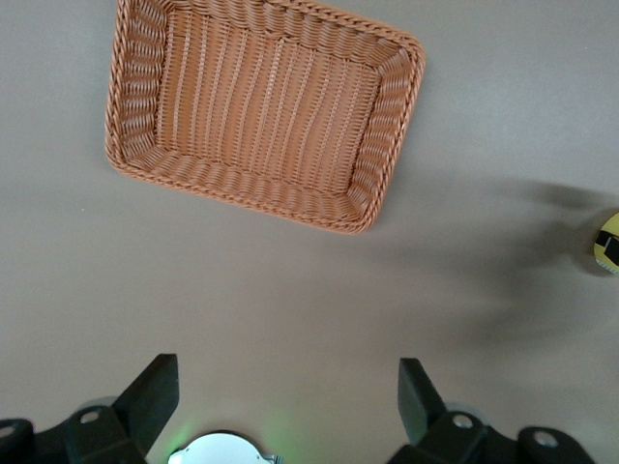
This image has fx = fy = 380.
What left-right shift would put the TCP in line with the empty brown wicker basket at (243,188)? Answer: Roughly 81 mm to the left for the empty brown wicker basket at (243,188).
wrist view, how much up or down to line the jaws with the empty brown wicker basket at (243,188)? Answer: Nudge it 95 mm up.
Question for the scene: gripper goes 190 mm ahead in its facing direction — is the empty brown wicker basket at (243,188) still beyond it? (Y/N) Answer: Y
